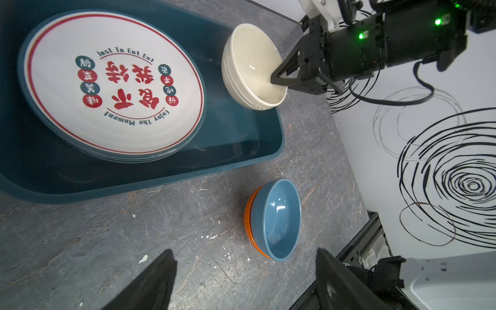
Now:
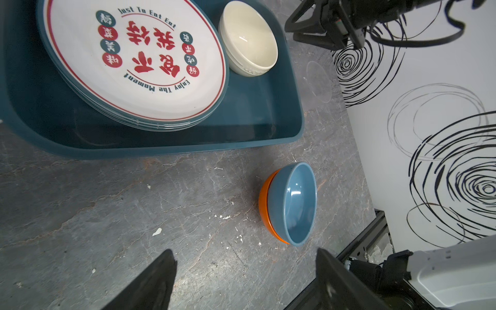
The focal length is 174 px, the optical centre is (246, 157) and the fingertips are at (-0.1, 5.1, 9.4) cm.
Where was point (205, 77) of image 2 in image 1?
[184, 105]
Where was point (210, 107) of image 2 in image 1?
[189, 134]
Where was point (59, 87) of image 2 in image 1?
[42, 131]
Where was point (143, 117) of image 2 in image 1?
[124, 153]
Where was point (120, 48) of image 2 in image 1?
[100, 88]
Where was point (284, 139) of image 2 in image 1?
[265, 157]
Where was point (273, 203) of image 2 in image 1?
[255, 221]
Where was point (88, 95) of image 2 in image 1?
[68, 139]
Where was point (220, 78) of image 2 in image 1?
[199, 105]
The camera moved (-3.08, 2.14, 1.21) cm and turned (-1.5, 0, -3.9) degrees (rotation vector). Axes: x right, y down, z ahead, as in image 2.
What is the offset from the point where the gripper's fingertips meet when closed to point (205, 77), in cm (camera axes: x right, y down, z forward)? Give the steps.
In image 1: (184, 105)
Lens distortion: small, but non-square pixels can throw off triangulation
Depth ≈ 26.0 cm
Right of the camera ≈ -6.1 cm
Down from the camera ≈ -11.2 cm
Offset = (right, down, depth) − fingertips = (-6.1, -11.2, 26.0) − (-0.1, 5.1, 9.4) = (-6.0, -16.3, 16.6) cm
Between the fingers? no
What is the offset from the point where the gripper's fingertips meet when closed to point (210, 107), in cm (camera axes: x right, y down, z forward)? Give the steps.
In image 1: (189, 134)
Lens distortion: small
With the camera's turn undone = (189, 134) rotated by (1.5, 0, 3.9) degrees = (191, 126)
Parallax in x = 191 − 210 = -19 px
Pixels from centre = 191 − 246 = -55 px
Depth = (focal length × move right − pixels from centre × move ahead) / parallax = (174 × (-3.08) − (-55) × 1.21) / (-19) = (-535.92 − (-66.55)) / (-19) = -469.37 / (-19) = 24.7 cm
Right of the camera ≈ -5.2 cm
Down from the camera ≈ -6.7 cm
Offset = (right, down, depth) − fingertips = (-5.2, -6.7, 24.7) − (-0.1, 5.1, 9.4) = (-5.1, -11.8, 15.3) cm
Between the fingers? no
